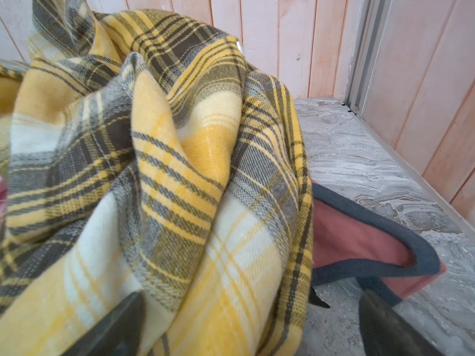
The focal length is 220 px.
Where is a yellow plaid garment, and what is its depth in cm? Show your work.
Location: (140, 140)
Edges: (7, 180), (309, 180)
Span in pixels = 309 - 7 = 302 px
True span ~ 15.4 cm
Distance from the camera = focal length * true span / span in pixels = 220 * 15.4 / 302 = 11.2 cm
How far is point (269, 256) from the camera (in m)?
0.096
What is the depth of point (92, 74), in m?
0.189
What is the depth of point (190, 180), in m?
0.100
